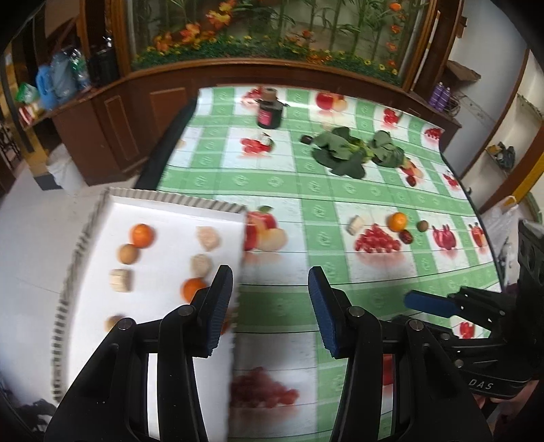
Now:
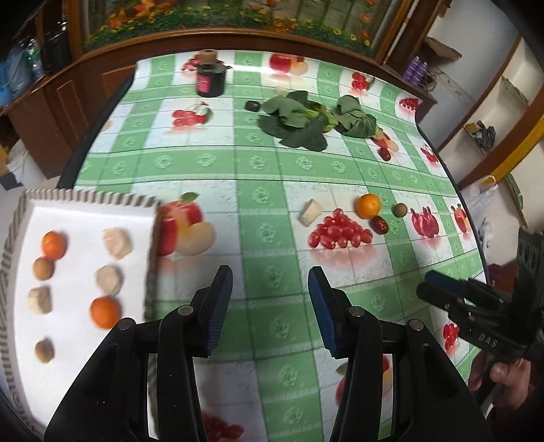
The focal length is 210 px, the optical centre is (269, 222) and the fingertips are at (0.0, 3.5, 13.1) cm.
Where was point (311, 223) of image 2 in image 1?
[356, 233]
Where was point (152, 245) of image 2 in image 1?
[242, 242]
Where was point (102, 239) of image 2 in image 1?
[195, 234]
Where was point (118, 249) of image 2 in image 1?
[210, 243]
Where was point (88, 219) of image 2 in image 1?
[179, 218]
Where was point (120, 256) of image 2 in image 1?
[211, 248]
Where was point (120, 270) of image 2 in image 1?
[211, 259]
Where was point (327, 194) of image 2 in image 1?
[367, 212]
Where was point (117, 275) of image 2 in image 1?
[208, 263]
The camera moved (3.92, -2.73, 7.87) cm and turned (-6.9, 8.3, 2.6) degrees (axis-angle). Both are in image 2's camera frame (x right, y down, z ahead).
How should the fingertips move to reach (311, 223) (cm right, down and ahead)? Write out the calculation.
Same point in image 1: (356, 233)
Lens distortion: small
With the camera's turn undone = (356, 233) rotated by (6.9, -8.3, -2.6) degrees = (322, 205)
Disparity in y = 205 − 223 = -18 px
Pixels from centre = 205 − 222 = -17 px
Depth = (focal length × move down − pixels from centre × move ahead) / disparity = (210 × (-2.73) − (-17) × 7.87) / (-18) = (-573.3 − (-133.79)) / (-18) = -439.51 / (-18) = 24.4 cm
Right of the camera = (x − centre x) × depth / focal length = (311 − 269) × 24.4 / 210 = 4.9 cm
Down from the camera = (y − centre y) × depth / focal length = (223 − 222) × 24.4 / 210 = 0.1 cm
Offset = (right, down, depth) − fingertips = (4.9, 0.1, 24.4) − (0.0, 3.5, 13.1) = (4.9, -3.4, 11.3) cm
Would the fingertips close on that exact spot? no
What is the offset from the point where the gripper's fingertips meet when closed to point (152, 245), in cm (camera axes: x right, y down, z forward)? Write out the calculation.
Same point in image 1: (242, 242)
Lens distortion: too large to triangulate
Depth ≈ 16.6 cm
Right of the camera ≈ -10.5 cm
Down from the camera ≈ 2.1 cm
Offset = (right, down, depth) − fingertips = (-10.5, 2.1, 16.6) − (0.0, 3.5, 13.1) = (-10.5, -1.4, 3.5) cm
Would the fingertips close on that exact spot? no
